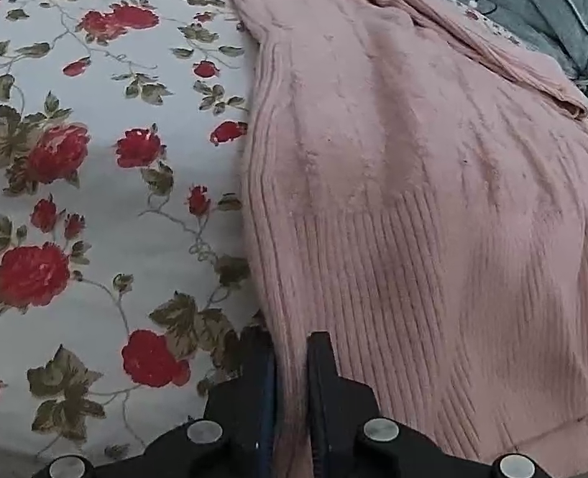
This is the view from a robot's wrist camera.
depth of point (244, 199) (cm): 13
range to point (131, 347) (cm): 11
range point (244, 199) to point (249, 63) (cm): 6
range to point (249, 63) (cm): 16
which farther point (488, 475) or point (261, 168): point (261, 168)
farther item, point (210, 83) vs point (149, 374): point (210, 83)
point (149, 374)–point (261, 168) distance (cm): 7
